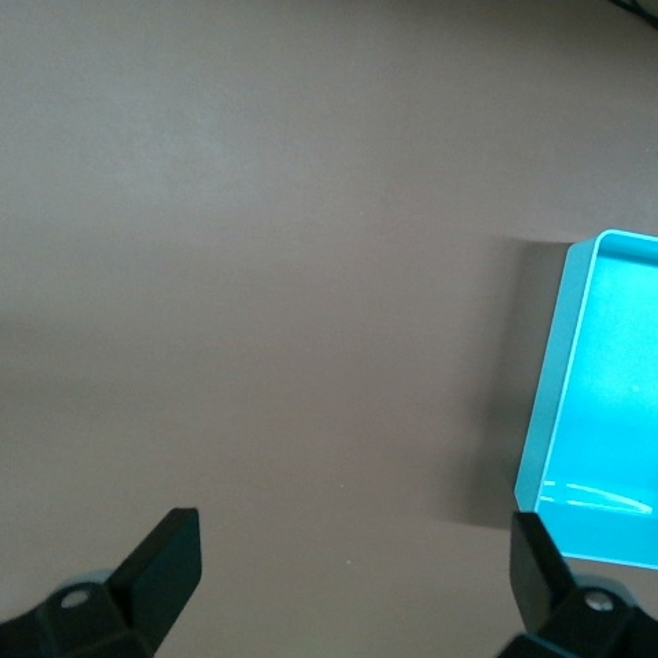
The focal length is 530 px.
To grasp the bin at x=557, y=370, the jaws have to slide right.
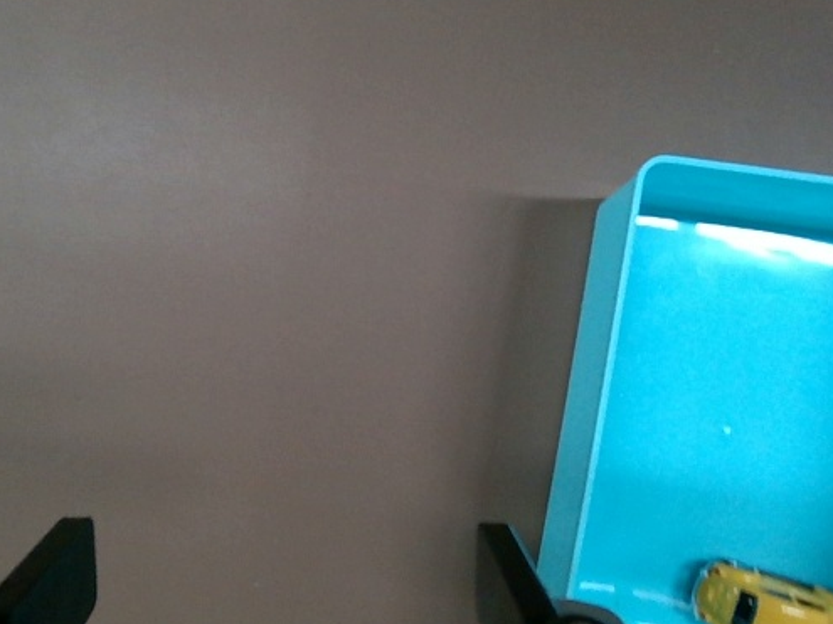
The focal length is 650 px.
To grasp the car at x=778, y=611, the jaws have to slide right.
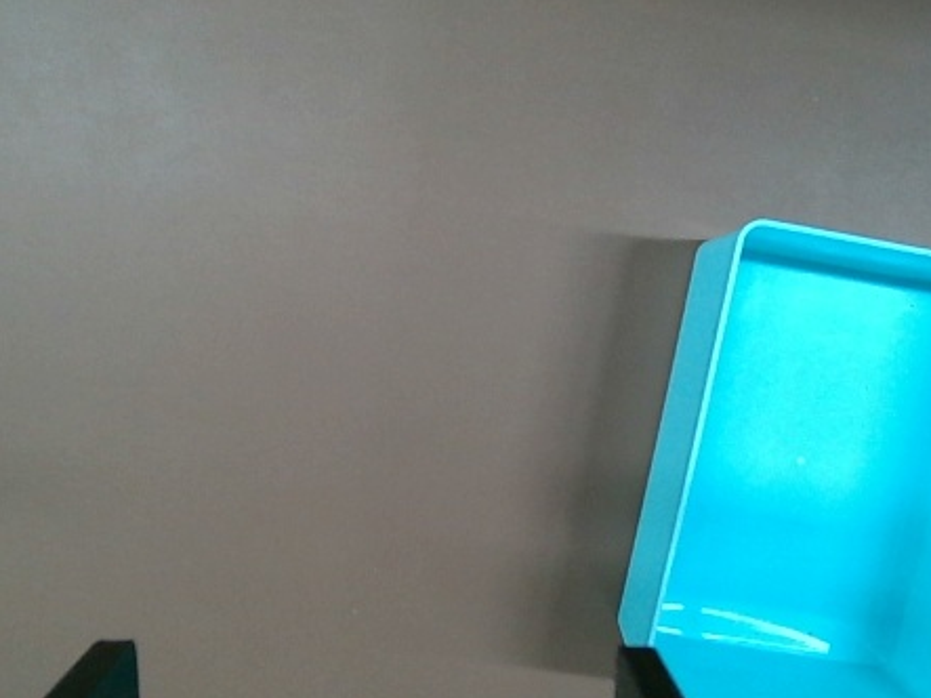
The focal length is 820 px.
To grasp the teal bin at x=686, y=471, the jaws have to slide right.
